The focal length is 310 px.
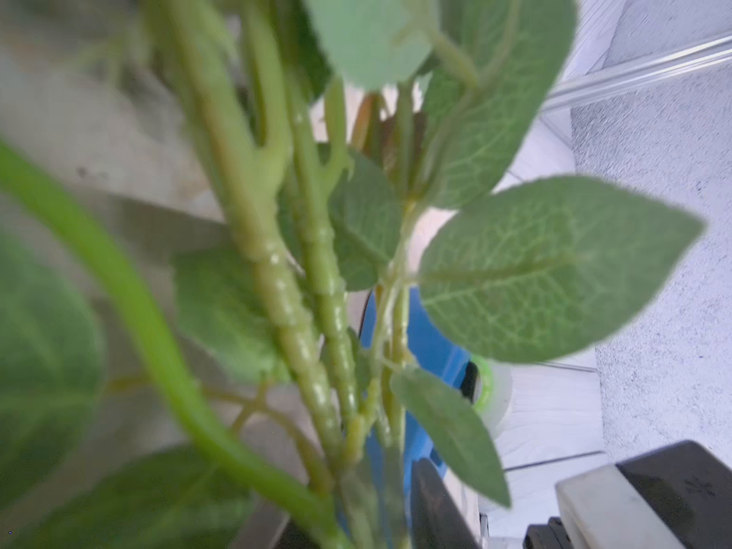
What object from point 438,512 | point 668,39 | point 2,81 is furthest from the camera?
point 668,39

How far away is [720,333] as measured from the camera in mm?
465

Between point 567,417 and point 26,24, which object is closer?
point 26,24

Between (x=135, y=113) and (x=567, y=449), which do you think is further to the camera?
(x=567, y=449)

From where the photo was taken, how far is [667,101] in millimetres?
509

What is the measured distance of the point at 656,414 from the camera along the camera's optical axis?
0.492m

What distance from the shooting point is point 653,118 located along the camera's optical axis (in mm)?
515

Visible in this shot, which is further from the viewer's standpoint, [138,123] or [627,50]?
[627,50]

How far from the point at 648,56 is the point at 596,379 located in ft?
1.600

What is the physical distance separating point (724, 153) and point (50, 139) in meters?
0.756

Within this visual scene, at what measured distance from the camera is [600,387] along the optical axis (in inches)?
20.72

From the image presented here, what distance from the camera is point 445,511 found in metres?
0.066

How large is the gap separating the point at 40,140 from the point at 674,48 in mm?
731

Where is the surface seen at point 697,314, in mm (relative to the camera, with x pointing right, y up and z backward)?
(511, -58, -478)

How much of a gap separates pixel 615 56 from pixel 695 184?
22.5 cm

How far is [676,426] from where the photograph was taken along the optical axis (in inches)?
18.92

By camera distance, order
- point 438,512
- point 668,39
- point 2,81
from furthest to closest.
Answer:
1. point 668,39
2. point 438,512
3. point 2,81

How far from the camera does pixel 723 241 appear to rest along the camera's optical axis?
47.2 cm

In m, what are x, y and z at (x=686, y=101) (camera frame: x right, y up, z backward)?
(0.509, 0.257, -0.501)

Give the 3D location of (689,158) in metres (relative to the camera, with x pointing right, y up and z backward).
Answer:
(0.512, 0.173, -0.498)

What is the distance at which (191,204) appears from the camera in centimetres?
6.5

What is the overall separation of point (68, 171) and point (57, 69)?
14 mm

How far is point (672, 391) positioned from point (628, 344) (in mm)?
85
